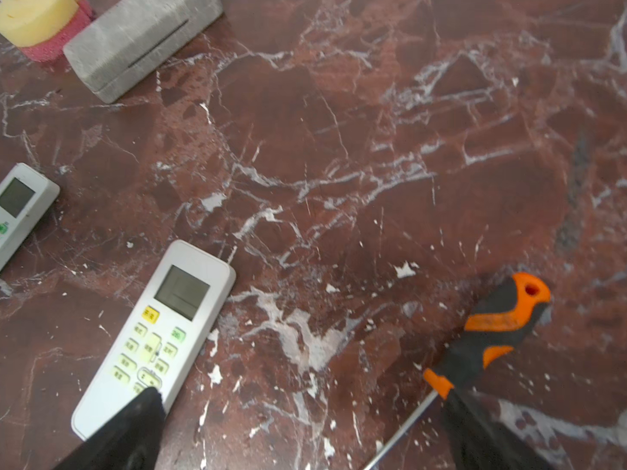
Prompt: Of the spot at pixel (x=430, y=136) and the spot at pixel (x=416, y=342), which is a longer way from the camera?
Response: spot at pixel (x=430, y=136)

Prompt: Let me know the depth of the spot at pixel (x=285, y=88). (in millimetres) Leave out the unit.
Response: 265

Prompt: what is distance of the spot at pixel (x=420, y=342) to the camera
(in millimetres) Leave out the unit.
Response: 181

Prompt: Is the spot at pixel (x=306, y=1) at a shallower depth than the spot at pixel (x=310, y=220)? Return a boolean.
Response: false

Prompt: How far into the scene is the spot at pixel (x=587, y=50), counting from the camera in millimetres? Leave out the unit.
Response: 231

